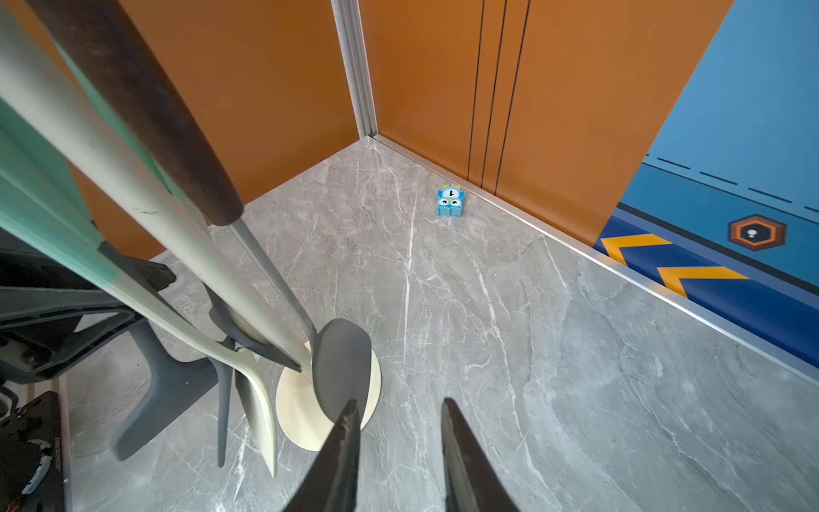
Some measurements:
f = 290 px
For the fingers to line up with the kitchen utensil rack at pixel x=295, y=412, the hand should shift 0.136 m to the left.
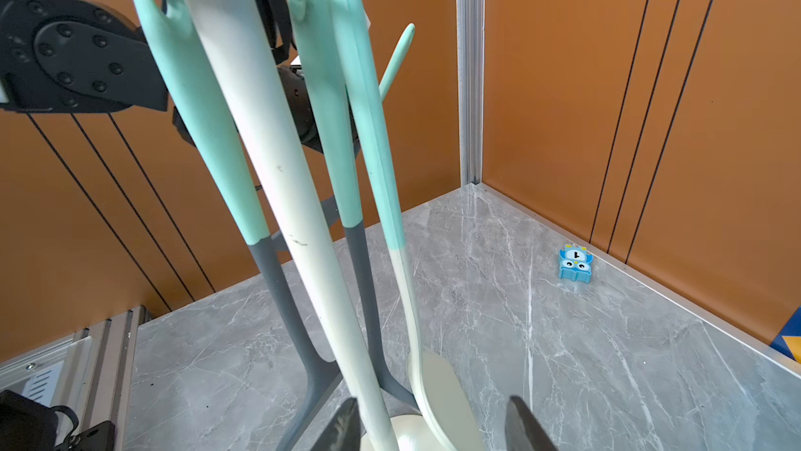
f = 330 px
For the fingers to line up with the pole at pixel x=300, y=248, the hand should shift 0.058 m to the left.
